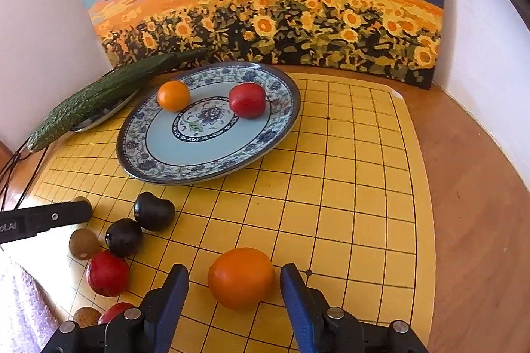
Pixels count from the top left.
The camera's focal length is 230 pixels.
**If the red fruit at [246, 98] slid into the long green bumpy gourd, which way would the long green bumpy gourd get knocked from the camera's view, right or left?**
left

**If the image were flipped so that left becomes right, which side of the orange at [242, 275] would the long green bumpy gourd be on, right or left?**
right

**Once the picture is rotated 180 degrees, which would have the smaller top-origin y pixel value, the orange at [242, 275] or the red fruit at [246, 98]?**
the orange

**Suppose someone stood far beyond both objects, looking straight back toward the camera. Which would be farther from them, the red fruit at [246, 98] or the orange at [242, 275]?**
the orange

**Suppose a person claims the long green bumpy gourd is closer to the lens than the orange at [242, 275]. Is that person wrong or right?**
wrong

